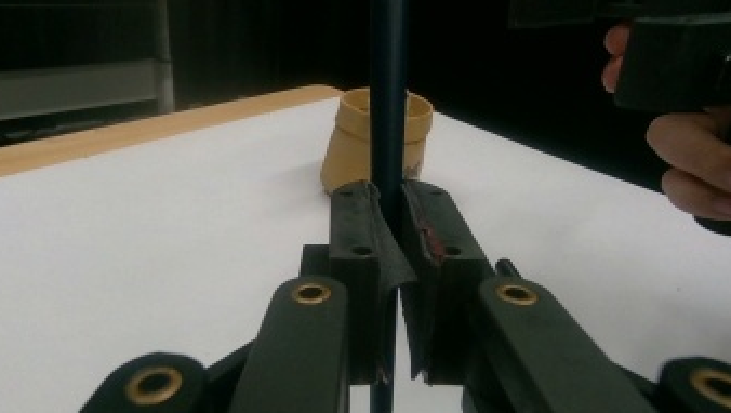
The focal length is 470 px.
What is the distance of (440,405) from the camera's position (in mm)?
229

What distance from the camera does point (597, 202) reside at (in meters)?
0.444

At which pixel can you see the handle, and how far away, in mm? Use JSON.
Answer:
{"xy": [386, 46], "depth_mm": 84}

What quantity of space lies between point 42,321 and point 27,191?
0.143 meters

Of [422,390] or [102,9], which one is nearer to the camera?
[422,390]

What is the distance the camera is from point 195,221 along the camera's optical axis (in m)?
0.327

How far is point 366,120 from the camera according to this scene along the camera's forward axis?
33.3 cm

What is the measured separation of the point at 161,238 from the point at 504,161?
348 mm

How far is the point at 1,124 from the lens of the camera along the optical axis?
158.3cm

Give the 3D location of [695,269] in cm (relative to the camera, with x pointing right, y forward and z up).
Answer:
(24.9, 36.8, -4.7)

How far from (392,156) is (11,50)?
1763 millimetres

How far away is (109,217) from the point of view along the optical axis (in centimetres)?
31.5

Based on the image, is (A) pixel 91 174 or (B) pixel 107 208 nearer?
(B) pixel 107 208

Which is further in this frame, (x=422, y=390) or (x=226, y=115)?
(x=226, y=115)

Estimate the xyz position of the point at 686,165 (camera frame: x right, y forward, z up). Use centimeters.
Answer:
(14.1, 21.3, 1.8)

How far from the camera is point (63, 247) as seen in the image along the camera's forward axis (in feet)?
0.924

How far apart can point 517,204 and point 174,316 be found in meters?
0.298

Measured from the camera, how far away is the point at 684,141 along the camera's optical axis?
0.213 m
